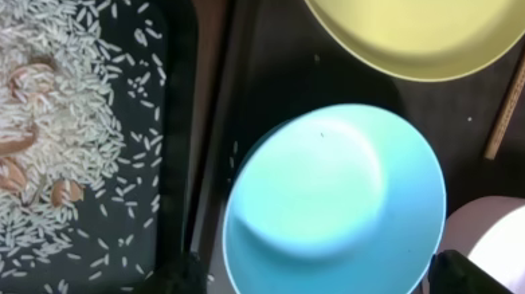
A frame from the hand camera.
The chopstick located at (516, 87) is at a depth of 11.7 in.
Lining my fingers up with the chopstick located at (516, 87) takes a sideways move of 5.4 in right.
